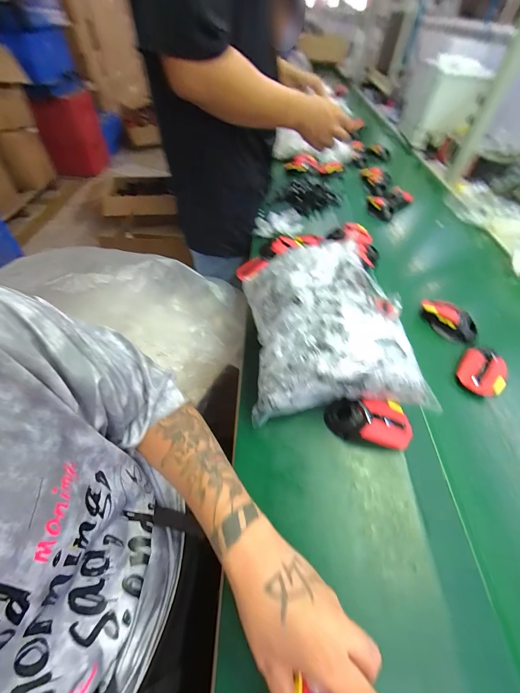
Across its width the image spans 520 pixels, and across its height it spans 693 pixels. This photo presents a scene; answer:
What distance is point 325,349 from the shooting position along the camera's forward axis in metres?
0.39

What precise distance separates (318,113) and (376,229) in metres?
0.40

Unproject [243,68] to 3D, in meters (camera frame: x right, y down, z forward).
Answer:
(-0.028, -0.474, 0.483)

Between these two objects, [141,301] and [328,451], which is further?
[141,301]

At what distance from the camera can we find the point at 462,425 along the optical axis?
481 millimetres

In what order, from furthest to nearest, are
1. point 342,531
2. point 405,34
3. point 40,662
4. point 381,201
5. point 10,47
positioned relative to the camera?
point 10,47, point 405,34, point 381,201, point 342,531, point 40,662

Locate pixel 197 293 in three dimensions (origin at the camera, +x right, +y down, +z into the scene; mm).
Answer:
(-162, -137, 737)

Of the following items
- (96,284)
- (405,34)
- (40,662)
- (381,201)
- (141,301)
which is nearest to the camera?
(40,662)

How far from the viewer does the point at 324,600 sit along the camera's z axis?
25.1cm

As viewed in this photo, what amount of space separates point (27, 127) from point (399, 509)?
257.3 cm

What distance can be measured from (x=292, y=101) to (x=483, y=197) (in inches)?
26.92

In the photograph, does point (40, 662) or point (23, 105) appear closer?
point (40, 662)

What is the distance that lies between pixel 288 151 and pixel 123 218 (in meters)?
1.31

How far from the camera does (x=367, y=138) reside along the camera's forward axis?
1.37 metres

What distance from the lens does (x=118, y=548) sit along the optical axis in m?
0.31

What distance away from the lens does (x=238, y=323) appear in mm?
762

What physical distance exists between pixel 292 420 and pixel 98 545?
0.951 ft

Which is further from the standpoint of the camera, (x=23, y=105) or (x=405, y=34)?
(x=23, y=105)

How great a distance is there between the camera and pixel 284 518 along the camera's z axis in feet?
1.21

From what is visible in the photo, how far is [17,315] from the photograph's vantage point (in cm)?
20.3

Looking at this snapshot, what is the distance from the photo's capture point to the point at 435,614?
0.32 meters

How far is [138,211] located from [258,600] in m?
2.23

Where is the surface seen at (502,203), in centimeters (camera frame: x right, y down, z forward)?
(69.1, -40.9, 80.9)
